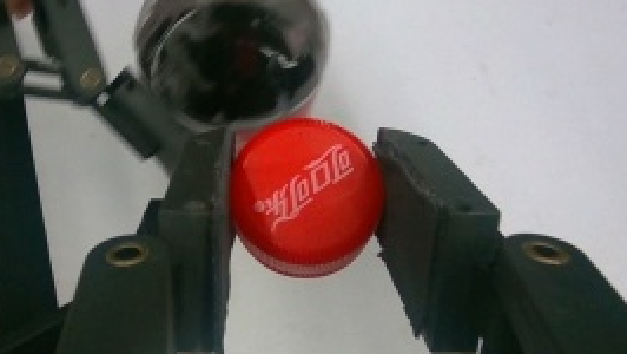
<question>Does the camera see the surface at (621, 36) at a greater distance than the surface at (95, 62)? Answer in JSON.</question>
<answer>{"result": true}</answer>
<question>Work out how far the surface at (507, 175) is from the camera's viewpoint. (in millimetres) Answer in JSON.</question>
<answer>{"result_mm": 350}</answer>
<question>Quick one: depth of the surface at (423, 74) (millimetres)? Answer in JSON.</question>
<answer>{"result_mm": 370}</answer>
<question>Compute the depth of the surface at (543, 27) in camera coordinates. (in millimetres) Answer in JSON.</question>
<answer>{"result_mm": 402}</answer>
